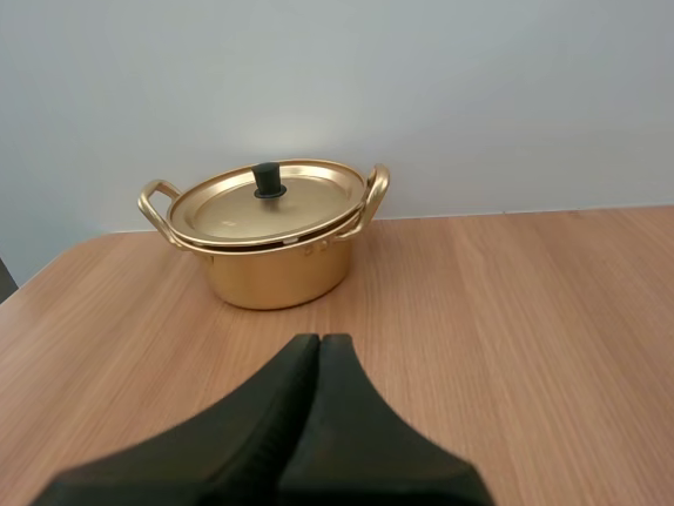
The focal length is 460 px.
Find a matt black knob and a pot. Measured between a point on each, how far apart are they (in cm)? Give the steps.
Matt black knob: at (265, 173), depth ≈ 36.6 cm
Pot: at (271, 227), depth ≈ 33.4 cm
Gap in the image plane ≈ 4.6 cm
Depth gap = 36.6 - 33.4 = 3.2 cm
Total distance = √(gap in the image plane² + depth gap²) = √(4.6² + 3.2²) = 5.6 cm
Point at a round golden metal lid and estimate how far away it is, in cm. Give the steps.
Position in the image: (224, 211)
Edge pixels: (169, 219), (366, 189)
Size in pixels = √((366 - 169)² + (219 - 189)²) = 199 px
Real size ≈ 15.7 cm
Distance from the camera = focal length × real size / size in pixels = 460 × 15.7 / 199 = 36.3 cm
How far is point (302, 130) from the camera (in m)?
0.457
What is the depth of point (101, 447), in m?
0.270
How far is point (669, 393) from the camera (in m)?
0.275
